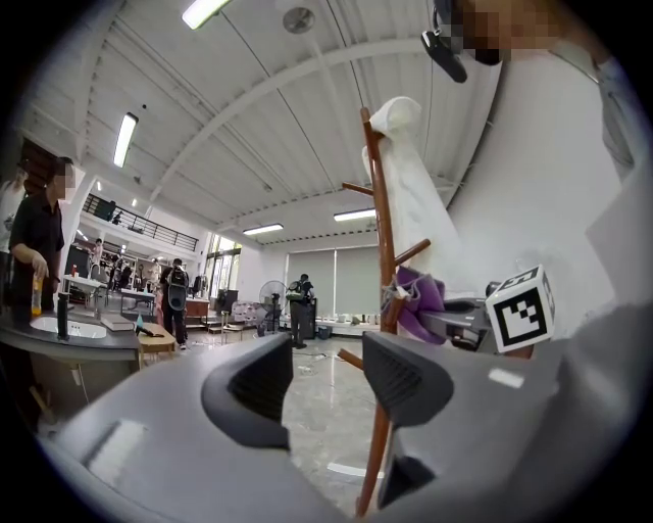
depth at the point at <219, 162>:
1.7 metres
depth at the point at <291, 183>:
2.3 metres
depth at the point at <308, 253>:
4.5 metres
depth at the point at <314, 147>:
1.7 metres
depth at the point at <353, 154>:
1.8 metres
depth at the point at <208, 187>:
2.2 metres
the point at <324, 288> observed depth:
4.3 metres
